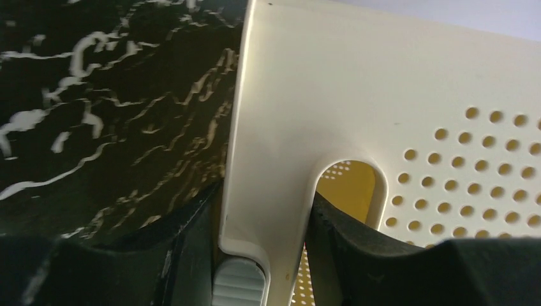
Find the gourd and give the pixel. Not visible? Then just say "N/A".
N/A
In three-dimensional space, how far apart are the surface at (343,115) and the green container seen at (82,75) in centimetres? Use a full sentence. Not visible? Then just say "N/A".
N/A
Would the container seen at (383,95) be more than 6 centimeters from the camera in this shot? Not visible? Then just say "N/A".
yes
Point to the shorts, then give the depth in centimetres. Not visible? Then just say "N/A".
N/A
